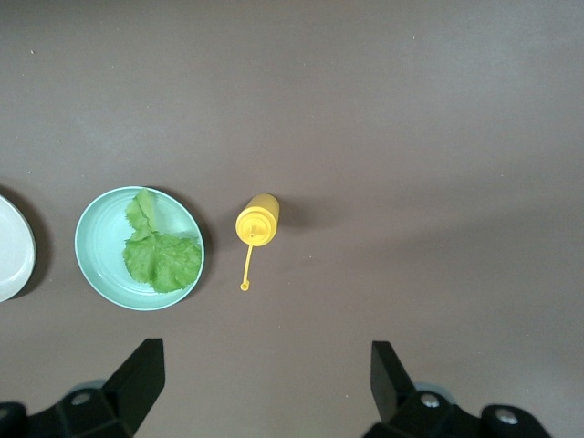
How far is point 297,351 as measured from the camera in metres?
0.603

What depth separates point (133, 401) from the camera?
121 millimetres

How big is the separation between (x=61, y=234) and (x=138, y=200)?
153 mm

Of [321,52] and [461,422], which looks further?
[321,52]

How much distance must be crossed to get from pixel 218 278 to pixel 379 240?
0.266 m

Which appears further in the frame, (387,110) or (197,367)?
(197,367)

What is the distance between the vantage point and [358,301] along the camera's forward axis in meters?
0.583

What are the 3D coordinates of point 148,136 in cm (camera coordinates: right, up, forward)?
(-22.0, 12.7, 53.1)

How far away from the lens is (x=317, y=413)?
0.628m

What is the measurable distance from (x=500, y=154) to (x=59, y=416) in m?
0.596

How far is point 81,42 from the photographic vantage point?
0.504 m

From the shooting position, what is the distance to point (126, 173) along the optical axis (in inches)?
21.35

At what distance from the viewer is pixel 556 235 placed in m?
0.557

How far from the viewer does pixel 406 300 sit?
582 millimetres

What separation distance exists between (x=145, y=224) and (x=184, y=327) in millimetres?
188

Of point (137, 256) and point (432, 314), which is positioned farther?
point (432, 314)

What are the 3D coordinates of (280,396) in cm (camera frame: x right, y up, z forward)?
(-2.4, -31.1, 62.1)

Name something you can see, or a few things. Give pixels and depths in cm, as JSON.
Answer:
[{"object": "yellow squeeze bottle", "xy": [257, 221], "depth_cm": 40.6}, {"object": "ruffled green lettuce leaf", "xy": [161, 256], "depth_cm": 55.2}]
